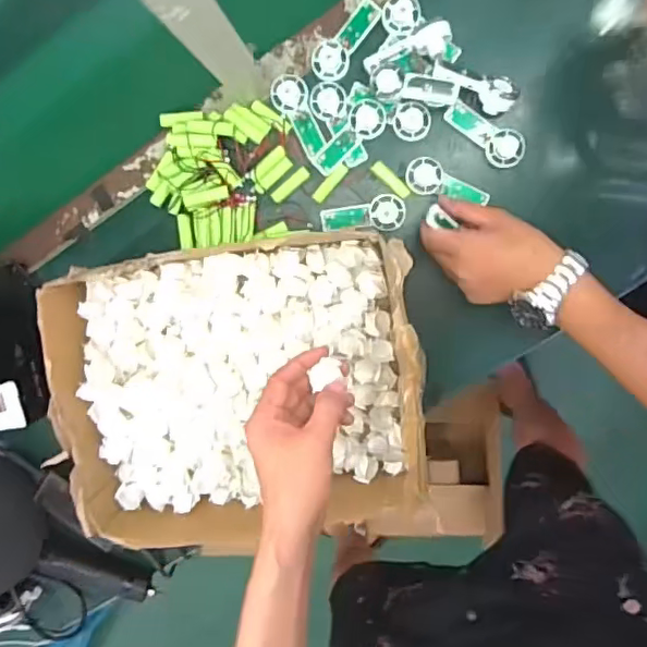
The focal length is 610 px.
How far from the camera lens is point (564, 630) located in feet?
1.779

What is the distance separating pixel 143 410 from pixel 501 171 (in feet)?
1.539

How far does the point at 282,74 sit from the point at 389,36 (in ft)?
0.400

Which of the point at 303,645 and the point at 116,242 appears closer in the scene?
the point at 303,645

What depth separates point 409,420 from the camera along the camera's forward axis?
22.81 inches

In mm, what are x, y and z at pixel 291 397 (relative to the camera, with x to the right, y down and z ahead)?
(-28, 65, 542)

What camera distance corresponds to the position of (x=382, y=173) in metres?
0.686

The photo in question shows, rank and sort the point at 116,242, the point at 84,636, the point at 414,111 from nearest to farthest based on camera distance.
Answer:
1. the point at 414,111
2. the point at 116,242
3. the point at 84,636

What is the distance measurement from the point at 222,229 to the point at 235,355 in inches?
5.75

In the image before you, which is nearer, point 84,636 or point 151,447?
point 151,447

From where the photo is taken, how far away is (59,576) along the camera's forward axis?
0.770 metres

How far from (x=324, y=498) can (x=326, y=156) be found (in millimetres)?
374

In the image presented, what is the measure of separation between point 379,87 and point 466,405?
928 mm

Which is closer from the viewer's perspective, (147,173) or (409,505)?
(409,505)

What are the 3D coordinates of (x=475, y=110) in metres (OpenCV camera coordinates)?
(0.162, -0.227, 0.654)

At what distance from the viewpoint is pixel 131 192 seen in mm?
721

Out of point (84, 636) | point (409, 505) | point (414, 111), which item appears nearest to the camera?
point (409, 505)

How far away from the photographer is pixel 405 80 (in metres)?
0.642

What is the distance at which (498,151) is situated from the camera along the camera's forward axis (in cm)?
66.6

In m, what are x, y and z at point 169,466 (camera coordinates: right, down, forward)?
(-0.171, 0.159, 0.682)

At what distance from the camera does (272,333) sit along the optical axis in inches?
25.85

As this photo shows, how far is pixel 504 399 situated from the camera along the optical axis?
1.305m

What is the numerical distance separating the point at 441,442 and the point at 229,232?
0.933m
